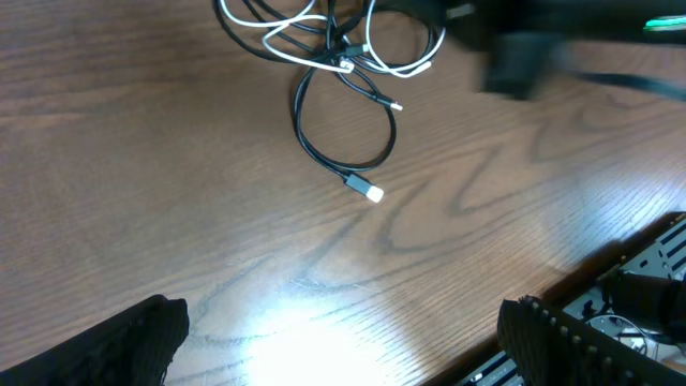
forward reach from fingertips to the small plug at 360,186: 26 centimetres.
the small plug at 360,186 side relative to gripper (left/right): Right.
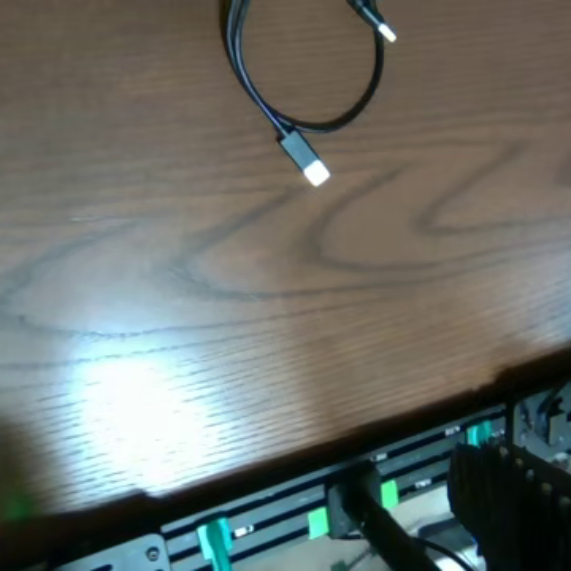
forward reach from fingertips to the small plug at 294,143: 27 centimetres.
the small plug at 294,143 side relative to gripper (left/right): Right.
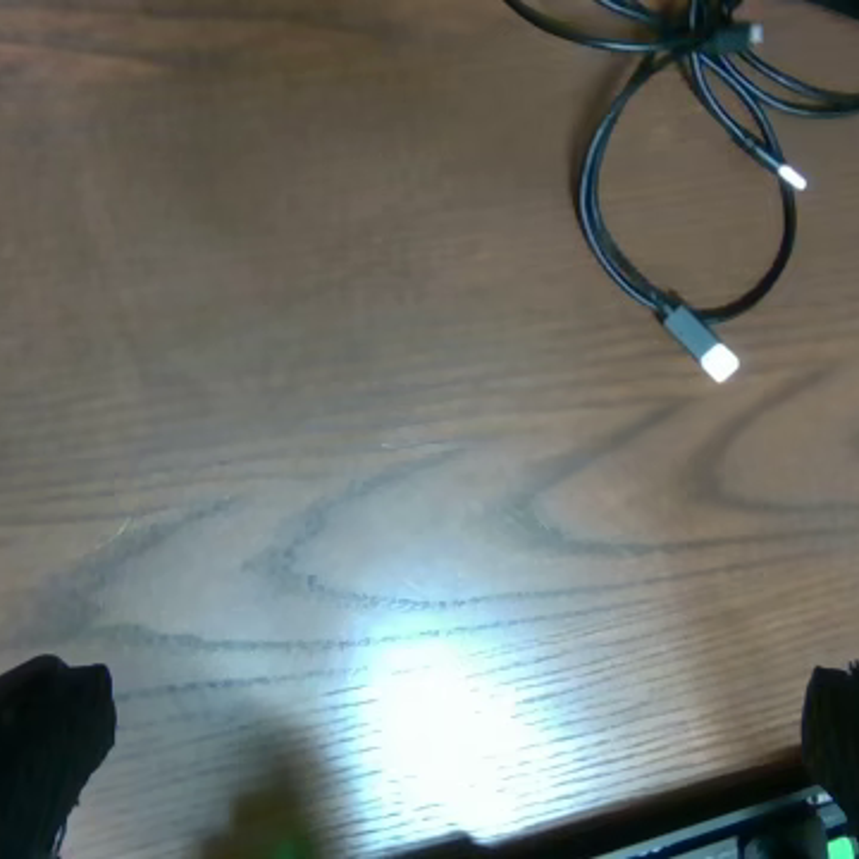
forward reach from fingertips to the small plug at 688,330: 29 centimetres.
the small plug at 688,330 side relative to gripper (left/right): Right.
